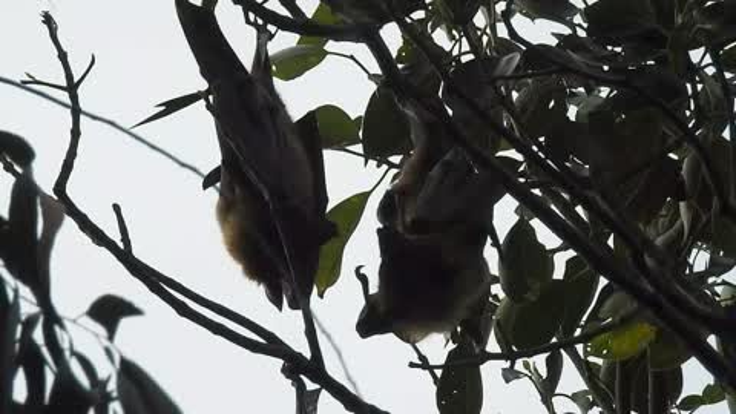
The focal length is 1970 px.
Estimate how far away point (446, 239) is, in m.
1.685
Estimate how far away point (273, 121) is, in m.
1.692
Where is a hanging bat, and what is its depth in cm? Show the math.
Position in the image: (425, 284)
Opposite edges: (356, 330), (485, 243)
Span in pixels = √((485 - 356)² + (330 - 243)²) = 156 px
Physical span ≈ 13.4 cm
Depth = focal length · physical span / span in pixels = 1970 · 13.4 / 156 = 169.2 cm
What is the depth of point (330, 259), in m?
1.900
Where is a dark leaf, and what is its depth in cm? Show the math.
Position in the image: (339, 241)
Opposite edges: (318, 293), (358, 193)
Span in pixels = √((358 - 318)² + (293 - 193)²) = 108 px
Physical span ≈ 10.5 cm
Depth = focal length · physical span / span in pixels = 1970 · 10.5 / 108 = 191.5 cm
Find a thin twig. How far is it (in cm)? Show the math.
Position in the image: (535, 348)
Opposite edges: (411, 367), (630, 319)
Span in pixels = √((630 - 411)² + (367 - 319)²) = 224 px
Physical span ≈ 19.6 cm
Depth = focal length · physical span / span in pixels = 1970 · 19.6 / 224 = 172.4 cm
